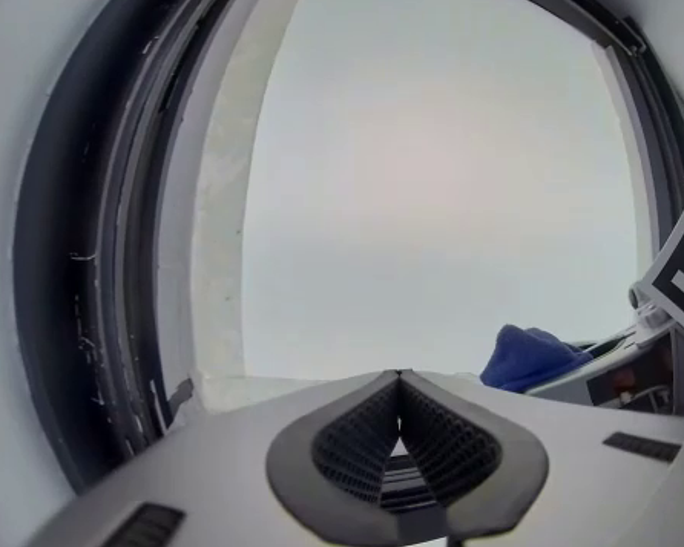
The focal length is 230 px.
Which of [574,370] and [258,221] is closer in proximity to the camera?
[574,370]

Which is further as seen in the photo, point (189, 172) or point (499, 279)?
point (499, 279)

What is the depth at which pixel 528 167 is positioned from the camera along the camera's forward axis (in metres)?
0.231

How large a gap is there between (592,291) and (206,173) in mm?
565

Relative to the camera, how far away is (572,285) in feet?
0.816

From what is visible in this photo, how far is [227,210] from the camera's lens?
221mm

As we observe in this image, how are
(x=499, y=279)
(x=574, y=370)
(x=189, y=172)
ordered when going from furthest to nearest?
1. (x=499, y=279)
2. (x=189, y=172)
3. (x=574, y=370)

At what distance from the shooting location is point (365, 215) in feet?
0.787

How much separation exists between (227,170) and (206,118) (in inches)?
2.63

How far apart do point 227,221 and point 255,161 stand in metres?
0.067

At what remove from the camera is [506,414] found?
0.186 ft

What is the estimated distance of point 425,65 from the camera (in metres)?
0.216

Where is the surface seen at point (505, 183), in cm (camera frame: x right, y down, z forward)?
(20.7, -11.8, 23.7)

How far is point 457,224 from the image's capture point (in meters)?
0.248

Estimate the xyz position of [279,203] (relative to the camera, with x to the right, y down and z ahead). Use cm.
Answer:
(-6.4, -7.0, 23.1)

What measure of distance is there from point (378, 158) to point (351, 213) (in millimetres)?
66

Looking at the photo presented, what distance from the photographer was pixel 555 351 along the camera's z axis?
0.422 feet

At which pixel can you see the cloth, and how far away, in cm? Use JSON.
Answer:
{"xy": [532, 359], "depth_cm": 14.2}
